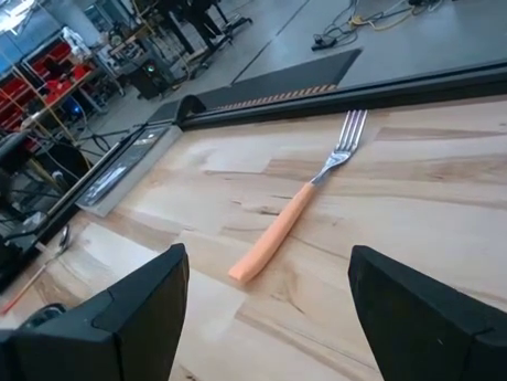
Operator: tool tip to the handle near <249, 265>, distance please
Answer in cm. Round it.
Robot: 18
